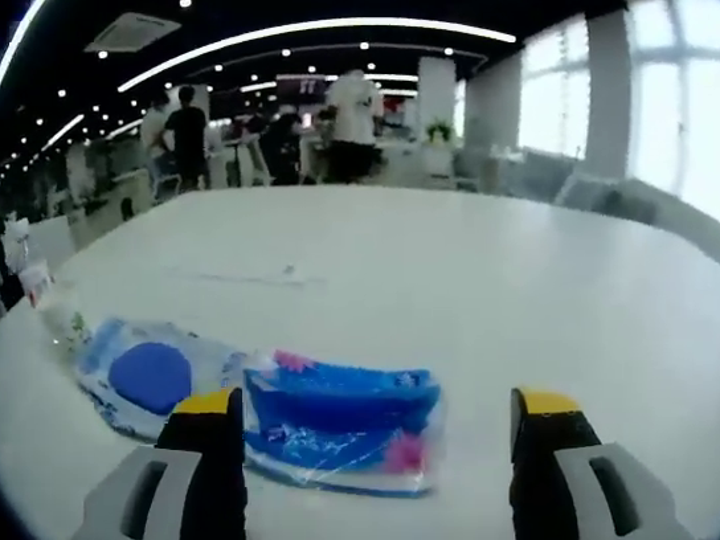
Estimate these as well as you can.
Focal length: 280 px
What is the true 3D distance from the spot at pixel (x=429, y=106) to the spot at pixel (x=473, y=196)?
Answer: ~470.4 cm.
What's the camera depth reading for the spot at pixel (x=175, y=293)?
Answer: ~34.2 cm.
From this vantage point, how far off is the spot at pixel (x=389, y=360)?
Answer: ~24.6 cm.
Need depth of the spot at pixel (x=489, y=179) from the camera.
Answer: ~227.1 cm.
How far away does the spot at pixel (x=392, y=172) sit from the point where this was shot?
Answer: ~280.2 cm.
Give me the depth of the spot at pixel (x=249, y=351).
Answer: ~24.5 cm.
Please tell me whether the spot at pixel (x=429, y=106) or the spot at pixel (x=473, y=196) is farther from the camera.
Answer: The spot at pixel (x=429, y=106).
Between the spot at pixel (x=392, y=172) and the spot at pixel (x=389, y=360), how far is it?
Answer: ~279.9 cm.
